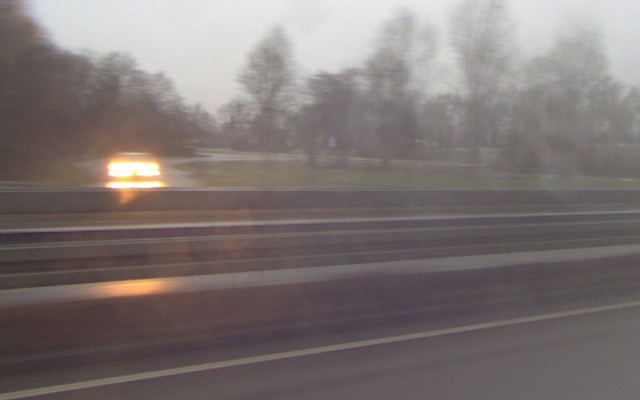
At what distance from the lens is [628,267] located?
28.2ft

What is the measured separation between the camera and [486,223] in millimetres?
8090

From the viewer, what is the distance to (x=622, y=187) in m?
9.19

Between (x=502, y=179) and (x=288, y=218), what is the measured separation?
278 cm

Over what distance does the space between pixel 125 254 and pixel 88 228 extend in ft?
2.28

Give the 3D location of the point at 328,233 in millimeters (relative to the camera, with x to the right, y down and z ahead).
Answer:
(81, 314, 6552)

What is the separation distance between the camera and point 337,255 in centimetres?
658

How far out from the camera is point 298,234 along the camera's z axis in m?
6.49

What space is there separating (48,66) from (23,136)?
6143mm

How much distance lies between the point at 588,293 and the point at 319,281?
10.6 ft

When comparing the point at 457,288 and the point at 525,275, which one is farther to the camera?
the point at 525,275

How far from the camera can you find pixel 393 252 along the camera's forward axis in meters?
6.97

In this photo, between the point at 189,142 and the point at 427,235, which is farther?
the point at 189,142

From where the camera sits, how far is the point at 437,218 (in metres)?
8.34

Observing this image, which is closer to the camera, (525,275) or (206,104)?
(525,275)

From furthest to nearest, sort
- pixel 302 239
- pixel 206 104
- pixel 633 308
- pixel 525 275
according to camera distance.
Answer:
pixel 206 104
pixel 525 275
pixel 633 308
pixel 302 239

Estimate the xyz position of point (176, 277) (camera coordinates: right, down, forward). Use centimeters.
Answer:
(-126, 64, 586)

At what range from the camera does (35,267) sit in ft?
17.0

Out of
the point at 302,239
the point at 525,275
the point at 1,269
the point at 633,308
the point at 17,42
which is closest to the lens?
the point at 1,269

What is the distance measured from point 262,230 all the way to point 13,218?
85.8 inches

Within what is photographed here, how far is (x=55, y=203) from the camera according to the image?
5.41m

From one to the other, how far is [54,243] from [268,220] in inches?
85.0

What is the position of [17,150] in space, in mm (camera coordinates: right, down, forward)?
(-15677, -2506, 34286)
